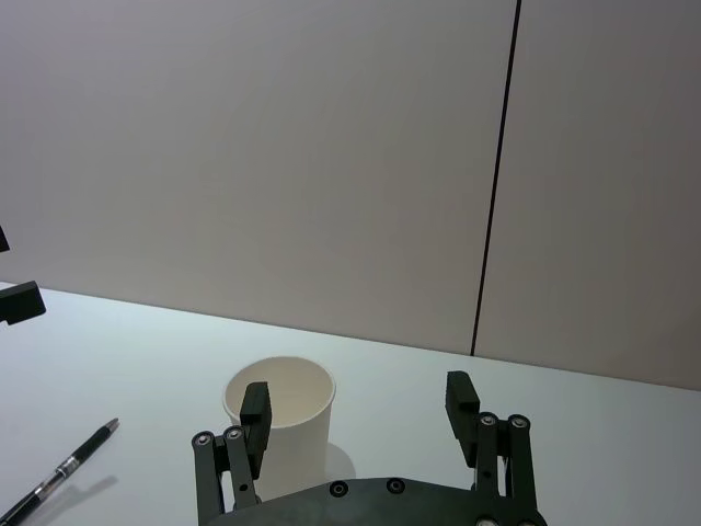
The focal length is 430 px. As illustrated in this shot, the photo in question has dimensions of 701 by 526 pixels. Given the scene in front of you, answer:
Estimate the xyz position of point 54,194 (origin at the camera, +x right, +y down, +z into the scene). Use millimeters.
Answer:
(-440, -104, 640)

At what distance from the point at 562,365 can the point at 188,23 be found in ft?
1.97

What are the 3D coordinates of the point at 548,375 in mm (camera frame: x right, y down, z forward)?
(243, 136, 521)

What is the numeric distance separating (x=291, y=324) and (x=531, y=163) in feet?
1.24

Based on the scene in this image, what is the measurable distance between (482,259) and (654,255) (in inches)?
6.78

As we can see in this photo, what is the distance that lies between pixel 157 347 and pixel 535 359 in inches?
19.43

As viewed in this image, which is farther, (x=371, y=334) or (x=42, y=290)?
(x=42, y=290)

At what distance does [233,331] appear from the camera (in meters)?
0.62

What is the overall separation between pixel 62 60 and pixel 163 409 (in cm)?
45.5

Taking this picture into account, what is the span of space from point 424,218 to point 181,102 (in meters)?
0.33

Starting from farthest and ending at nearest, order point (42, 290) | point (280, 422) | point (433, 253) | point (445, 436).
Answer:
point (42, 290) > point (433, 253) > point (445, 436) > point (280, 422)

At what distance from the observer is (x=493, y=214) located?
1.577 ft

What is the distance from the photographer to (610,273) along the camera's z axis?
466 millimetres

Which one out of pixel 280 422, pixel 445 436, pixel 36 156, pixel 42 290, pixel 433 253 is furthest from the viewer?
pixel 42 290

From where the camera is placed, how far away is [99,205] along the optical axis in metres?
0.63

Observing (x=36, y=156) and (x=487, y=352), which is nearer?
(x=487, y=352)

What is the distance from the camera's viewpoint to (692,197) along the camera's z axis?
41.2cm

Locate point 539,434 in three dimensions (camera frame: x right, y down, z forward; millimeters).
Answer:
(197, 176, 440)

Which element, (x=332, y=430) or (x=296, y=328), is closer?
(x=332, y=430)

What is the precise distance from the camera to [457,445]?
431 millimetres

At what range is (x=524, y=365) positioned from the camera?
21.23 inches

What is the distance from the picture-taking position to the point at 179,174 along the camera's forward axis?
0.57 meters

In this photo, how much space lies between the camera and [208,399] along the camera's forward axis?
19.46 inches
